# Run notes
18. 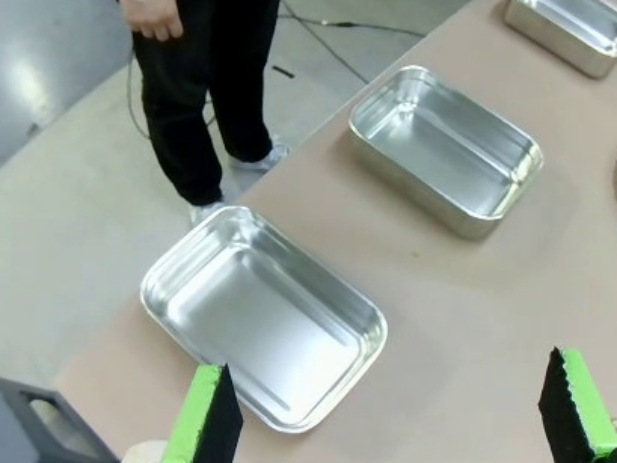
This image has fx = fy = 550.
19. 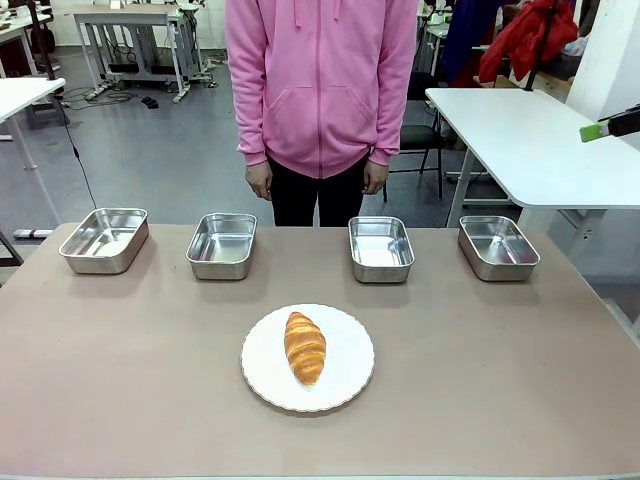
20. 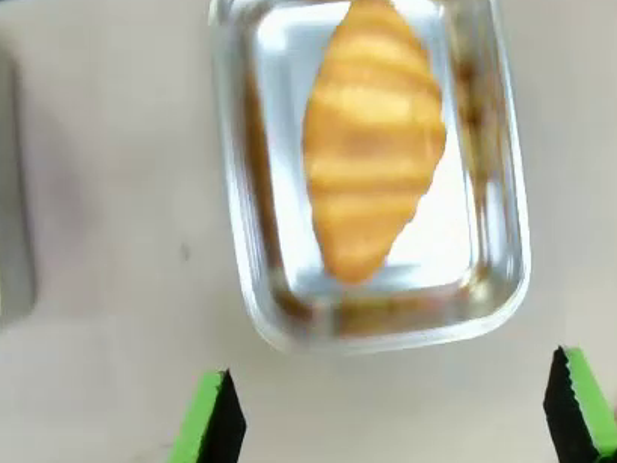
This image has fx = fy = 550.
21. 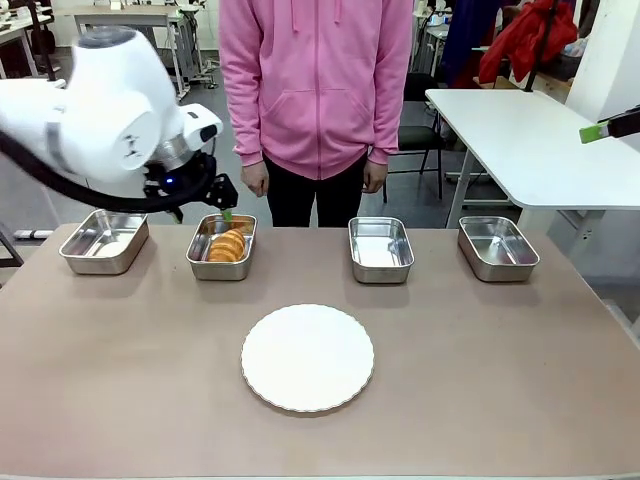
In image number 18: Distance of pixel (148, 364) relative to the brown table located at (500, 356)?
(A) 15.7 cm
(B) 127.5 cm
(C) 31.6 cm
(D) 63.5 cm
C
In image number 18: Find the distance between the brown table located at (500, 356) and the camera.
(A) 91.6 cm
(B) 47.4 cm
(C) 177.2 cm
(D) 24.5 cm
B
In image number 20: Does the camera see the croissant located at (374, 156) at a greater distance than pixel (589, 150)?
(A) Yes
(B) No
B
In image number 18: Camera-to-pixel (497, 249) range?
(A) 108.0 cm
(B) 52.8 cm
B
